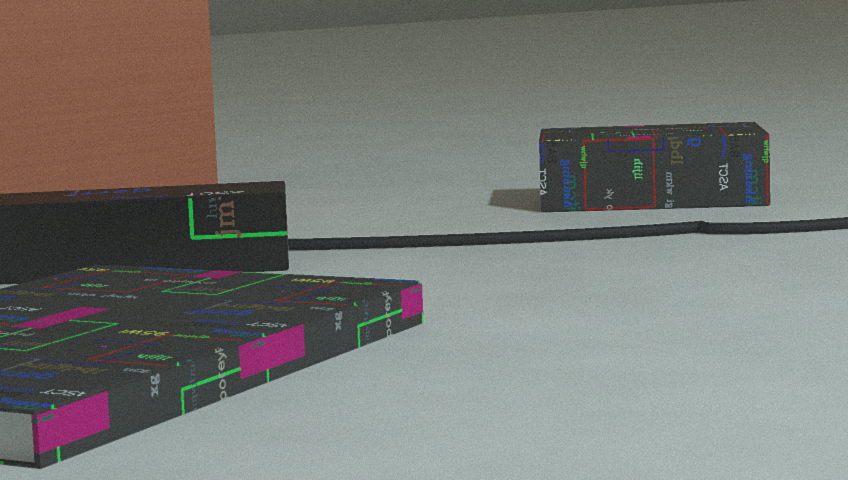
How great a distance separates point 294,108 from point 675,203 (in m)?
0.911

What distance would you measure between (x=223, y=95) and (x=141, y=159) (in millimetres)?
1047

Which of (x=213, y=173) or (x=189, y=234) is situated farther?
(x=213, y=173)

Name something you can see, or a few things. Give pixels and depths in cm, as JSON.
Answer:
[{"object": "box", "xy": [654, 167], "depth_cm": 99.8}]

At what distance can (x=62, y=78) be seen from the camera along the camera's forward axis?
103.1cm

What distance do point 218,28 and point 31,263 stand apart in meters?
3.570

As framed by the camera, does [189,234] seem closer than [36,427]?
No

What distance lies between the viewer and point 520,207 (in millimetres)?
1032

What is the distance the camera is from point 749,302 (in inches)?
28.38

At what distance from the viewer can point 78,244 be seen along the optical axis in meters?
0.833

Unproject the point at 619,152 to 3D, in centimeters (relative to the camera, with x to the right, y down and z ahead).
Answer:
(10.3, -4.6, 99.8)

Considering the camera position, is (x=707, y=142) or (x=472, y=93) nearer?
(x=707, y=142)

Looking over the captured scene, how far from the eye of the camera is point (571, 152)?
100.0 cm

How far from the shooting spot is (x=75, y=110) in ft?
3.410

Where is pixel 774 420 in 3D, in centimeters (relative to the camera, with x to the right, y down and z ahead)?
(9.9, 5.1, 53.6)

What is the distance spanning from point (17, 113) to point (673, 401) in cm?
54.4

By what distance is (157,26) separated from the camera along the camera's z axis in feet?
3.549

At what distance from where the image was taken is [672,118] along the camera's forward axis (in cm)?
157.5
